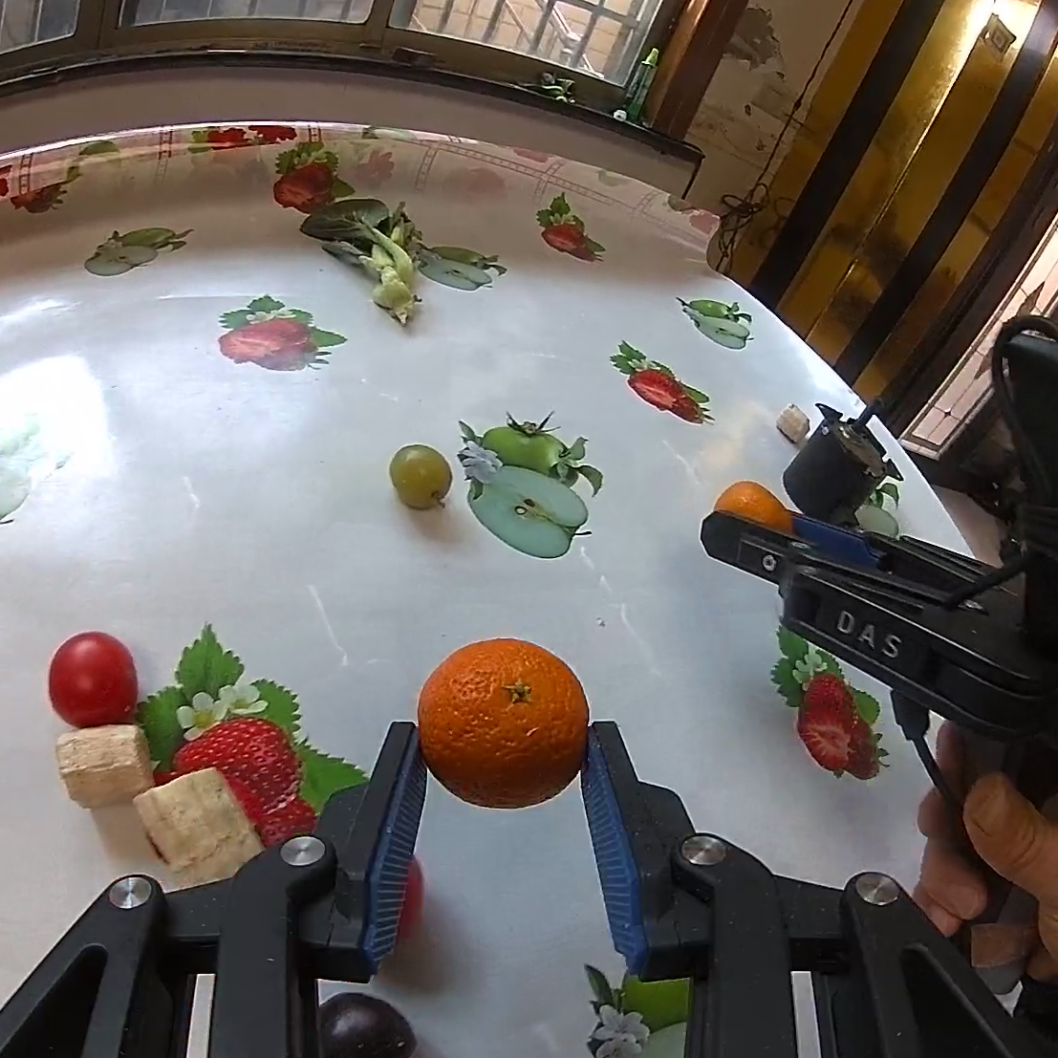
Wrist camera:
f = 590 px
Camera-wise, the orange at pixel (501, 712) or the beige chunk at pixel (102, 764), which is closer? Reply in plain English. The orange is closest.
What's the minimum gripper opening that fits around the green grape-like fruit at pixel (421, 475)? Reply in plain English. 25 mm wide.
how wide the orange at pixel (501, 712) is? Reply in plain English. Best guess: 33 mm.
